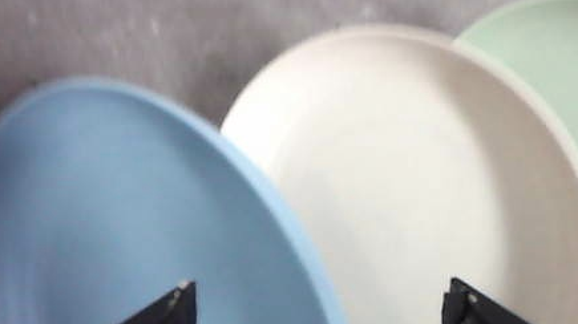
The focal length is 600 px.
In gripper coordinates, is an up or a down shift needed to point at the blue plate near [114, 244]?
Down.
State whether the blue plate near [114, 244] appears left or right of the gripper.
Left.
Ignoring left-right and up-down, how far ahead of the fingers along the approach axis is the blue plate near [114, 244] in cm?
9.1 cm.
